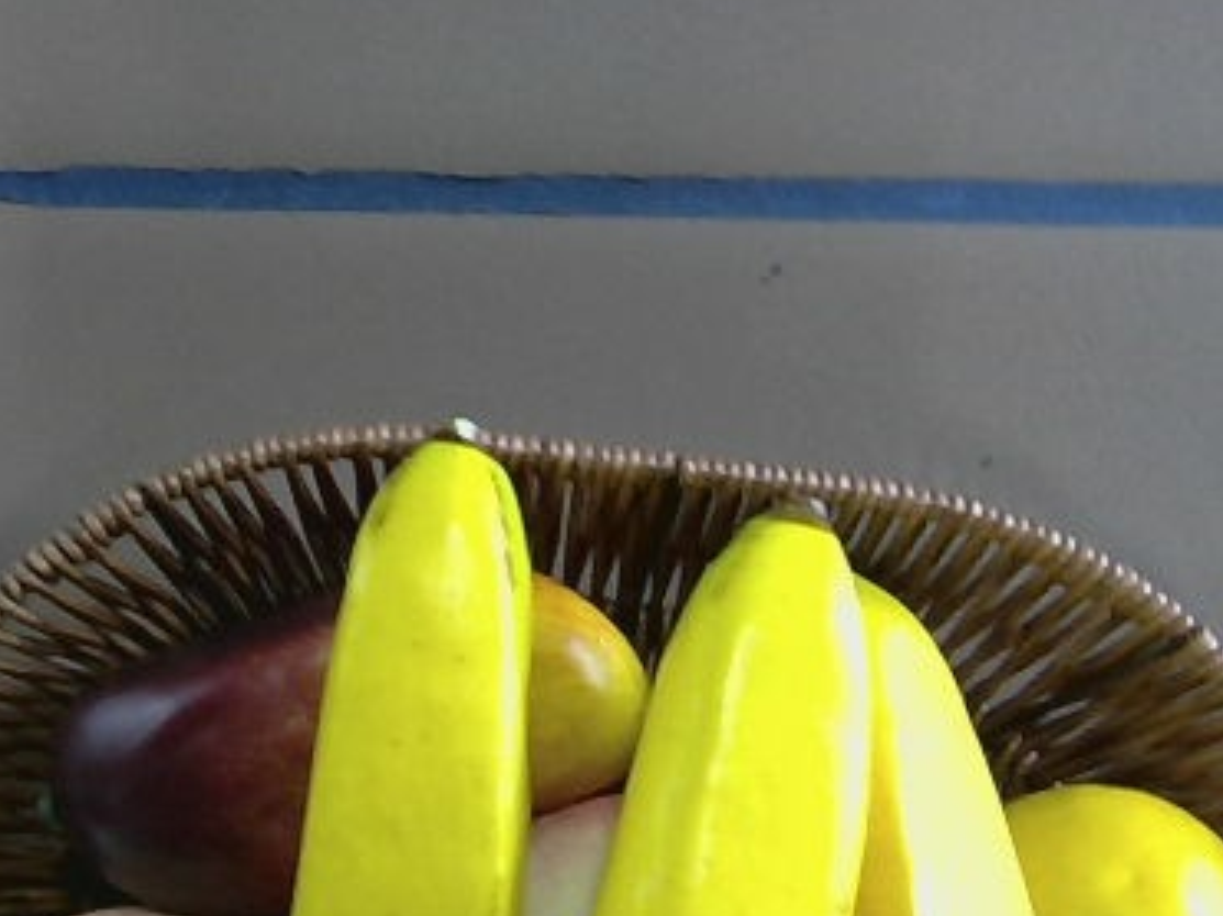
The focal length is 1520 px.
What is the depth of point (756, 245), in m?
0.354
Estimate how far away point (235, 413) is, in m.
0.359
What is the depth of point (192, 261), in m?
0.361
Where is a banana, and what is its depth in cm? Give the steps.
Location: (420, 805)
Opposite edges: (302, 839), (522, 856)
Size in pixels = sqrt((522 - 302)^2 + (856 - 839)^2) = 221 px
Physical size ≈ 3.7 cm
Depth = focal length * physical size / size in pixels = 1520 * 3.7 / 221 = 25.4 cm
